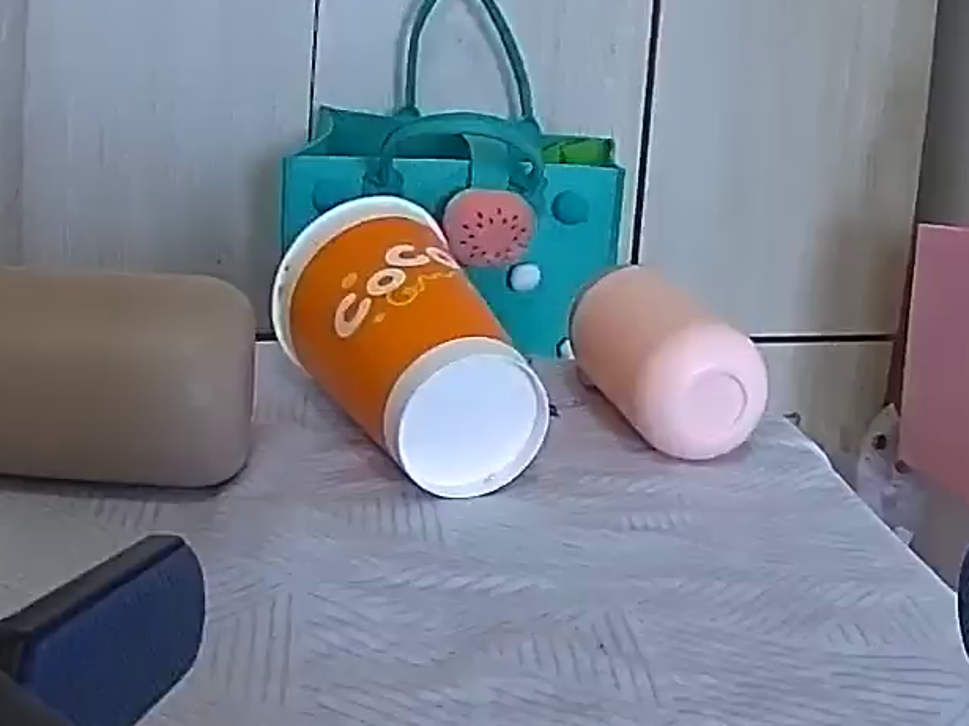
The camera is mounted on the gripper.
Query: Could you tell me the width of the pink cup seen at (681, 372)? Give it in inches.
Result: 2.2 inches
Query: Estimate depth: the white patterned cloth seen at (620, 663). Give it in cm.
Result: 32.3 centimetres
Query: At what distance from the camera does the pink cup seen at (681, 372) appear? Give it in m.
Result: 0.466 metres
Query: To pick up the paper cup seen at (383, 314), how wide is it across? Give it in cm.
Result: 7.0 centimetres
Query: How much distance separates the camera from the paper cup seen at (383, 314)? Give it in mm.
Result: 443 millimetres
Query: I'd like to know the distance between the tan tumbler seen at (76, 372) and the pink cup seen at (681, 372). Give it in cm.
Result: 23.1 centimetres
